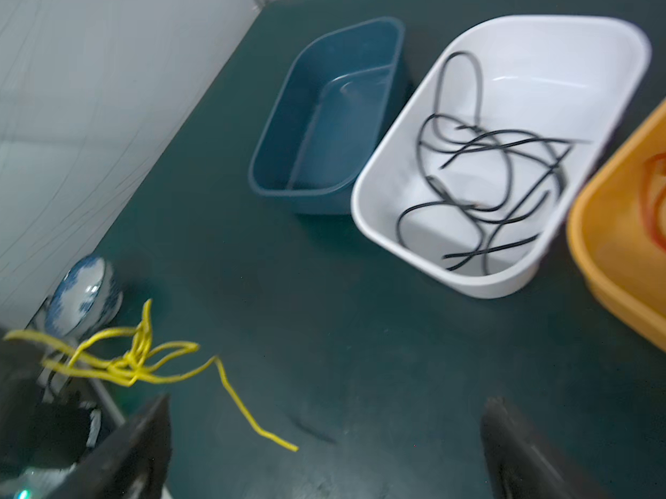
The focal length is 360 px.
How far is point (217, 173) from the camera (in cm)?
58.8
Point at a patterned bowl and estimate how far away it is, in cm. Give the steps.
Position in the image: (96, 299)
Edges: (60, 337), (111, 265)
Span in the image = √((111 - 60)² + (337 - 265)²) = 88 px
True span ≈ 11.9 cm
Distance = focal length · true span / span in the image = 360 · 11.9 / 88 = 48.7 cm
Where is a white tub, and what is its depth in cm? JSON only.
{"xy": [563, 66], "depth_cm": 34.0}
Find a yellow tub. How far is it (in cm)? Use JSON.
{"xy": [634, 280], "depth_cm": 25.4}
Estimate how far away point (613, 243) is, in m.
0.269
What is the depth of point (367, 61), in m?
0.501
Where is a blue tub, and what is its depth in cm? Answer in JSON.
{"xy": [342, 97], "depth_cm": 51.5}
